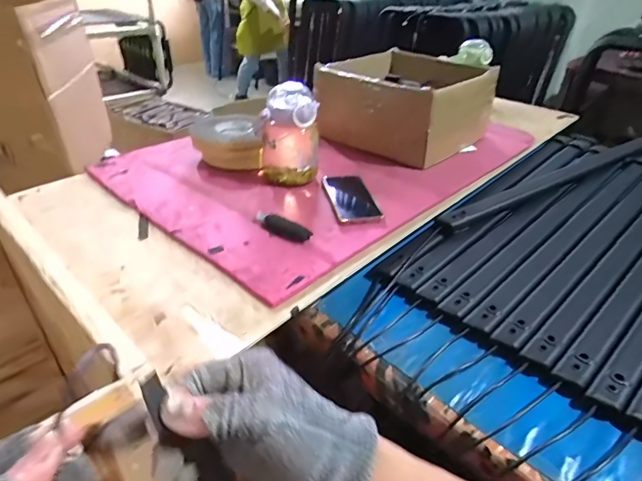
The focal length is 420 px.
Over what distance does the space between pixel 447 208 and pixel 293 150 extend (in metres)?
0.301

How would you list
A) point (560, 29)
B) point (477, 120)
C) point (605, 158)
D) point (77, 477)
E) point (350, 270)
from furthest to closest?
point (560, 29)
point (605, 158)
point (477, 120)
point (350, 270)
point (77, 477)

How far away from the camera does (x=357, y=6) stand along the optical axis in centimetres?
227.9

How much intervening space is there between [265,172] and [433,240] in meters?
0.350

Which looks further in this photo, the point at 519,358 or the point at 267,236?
the point at 267,236

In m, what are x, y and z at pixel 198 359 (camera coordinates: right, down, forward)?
(-0.138, 0.135, 0.478)

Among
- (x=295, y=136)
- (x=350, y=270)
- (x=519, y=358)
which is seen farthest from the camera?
(x=295, y=136)

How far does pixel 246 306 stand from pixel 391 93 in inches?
20.25

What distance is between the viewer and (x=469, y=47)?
120.2cm

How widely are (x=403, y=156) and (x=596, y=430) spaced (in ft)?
1.954

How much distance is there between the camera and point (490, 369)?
0.561 m

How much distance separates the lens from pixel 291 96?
0.751 m

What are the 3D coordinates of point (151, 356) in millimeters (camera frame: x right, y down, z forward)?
(-194, 133, 484)

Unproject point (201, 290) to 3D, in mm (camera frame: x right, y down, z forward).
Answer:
(-163, 68, 578)

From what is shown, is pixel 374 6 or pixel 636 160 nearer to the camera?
pixel 636 160

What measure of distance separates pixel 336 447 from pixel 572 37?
2.807m

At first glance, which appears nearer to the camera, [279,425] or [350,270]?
[279,425]

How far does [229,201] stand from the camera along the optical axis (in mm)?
753

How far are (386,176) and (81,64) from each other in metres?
1.001

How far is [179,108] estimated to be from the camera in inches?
90.70

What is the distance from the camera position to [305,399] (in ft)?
0.837

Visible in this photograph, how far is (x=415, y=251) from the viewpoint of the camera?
0.703 meters

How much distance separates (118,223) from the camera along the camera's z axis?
0.707 m
